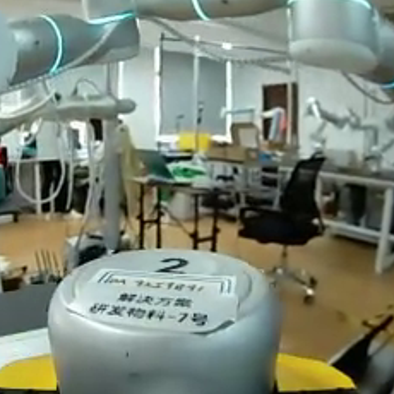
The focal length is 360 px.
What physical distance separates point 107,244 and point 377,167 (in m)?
2.401

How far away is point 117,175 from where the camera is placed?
220.3cm

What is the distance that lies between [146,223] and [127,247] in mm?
435

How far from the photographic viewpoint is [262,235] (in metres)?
2.244

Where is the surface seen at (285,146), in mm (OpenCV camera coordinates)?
(1209, -689, 4834)

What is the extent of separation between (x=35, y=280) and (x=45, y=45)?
6.644 ft

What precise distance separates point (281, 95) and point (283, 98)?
0.197 feet

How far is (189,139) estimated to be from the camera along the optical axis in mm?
4837

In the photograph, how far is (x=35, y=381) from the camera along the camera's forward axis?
0.079m

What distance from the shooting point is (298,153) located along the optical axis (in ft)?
15.823

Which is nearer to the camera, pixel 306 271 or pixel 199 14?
pixel 199 14

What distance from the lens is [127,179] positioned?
248.5 centimetres

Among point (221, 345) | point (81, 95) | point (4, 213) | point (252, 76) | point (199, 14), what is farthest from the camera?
point (252, 76)

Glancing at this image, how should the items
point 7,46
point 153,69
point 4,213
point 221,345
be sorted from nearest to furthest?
point 221,345 → point 7,46 → point 4,213 → point 153,69

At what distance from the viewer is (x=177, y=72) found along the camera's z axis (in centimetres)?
501.8

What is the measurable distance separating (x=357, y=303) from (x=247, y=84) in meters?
4.265

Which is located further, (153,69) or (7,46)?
(153,69)

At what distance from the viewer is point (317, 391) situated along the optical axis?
0.079m

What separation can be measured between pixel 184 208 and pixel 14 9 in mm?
2998

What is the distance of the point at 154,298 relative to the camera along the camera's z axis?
0.234ft

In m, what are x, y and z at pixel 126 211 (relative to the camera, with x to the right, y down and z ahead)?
(-0.517, 0.106, 2.608)

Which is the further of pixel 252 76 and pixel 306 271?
pixel 252 76

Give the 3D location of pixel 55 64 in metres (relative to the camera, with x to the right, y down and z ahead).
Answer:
(-0.206, -0.197, 0.481)
